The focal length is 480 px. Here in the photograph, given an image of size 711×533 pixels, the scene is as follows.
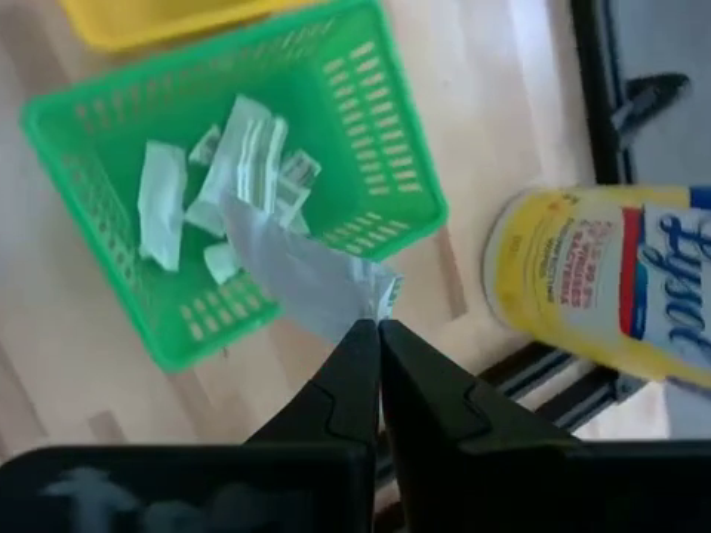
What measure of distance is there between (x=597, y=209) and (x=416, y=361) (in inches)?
8.93

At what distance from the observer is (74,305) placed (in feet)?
0.735

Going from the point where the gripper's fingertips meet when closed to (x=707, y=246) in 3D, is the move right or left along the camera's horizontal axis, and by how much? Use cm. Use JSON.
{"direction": "right", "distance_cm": 14.3}

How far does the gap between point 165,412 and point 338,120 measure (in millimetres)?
181

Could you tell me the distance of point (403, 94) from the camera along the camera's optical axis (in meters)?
0.221

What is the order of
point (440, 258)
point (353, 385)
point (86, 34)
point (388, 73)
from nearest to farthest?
point (353, 385), point (86, 34), point (388, 73), point (440, 258)

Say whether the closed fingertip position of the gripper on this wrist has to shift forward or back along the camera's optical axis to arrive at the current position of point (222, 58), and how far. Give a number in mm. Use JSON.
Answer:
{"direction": "forward", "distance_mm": 85}

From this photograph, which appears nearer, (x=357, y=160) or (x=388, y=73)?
(x=388, y=73)

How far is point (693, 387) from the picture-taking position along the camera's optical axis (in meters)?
0.224

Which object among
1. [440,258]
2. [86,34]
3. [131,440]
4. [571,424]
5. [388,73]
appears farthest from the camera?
[571,424]

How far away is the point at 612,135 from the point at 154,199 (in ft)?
0.993

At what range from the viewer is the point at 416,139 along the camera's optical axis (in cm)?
22.9

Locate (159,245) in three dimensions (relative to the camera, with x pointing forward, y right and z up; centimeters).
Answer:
(23.1, -9.5, 1.0)

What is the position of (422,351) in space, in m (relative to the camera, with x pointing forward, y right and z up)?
(0.088, 0.012, -0.015)

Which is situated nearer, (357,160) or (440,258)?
(357,160)

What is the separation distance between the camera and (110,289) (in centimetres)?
23.0

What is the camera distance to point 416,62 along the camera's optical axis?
288 millimetres

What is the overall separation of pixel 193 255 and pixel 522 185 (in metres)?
0.223

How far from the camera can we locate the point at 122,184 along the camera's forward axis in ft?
0.732

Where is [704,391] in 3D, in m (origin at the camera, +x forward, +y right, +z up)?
(0.220, 0.157, -0.056)

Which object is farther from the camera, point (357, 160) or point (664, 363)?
point (357, 160)

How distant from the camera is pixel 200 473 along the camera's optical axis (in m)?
0.035

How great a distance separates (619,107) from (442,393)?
0.341 meters

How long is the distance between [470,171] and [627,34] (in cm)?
17.0

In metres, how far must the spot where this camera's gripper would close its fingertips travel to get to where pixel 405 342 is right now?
0.018

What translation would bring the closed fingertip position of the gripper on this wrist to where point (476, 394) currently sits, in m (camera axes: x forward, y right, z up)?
(-0.038, 0.010, -0.001)

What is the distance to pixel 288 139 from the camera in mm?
256
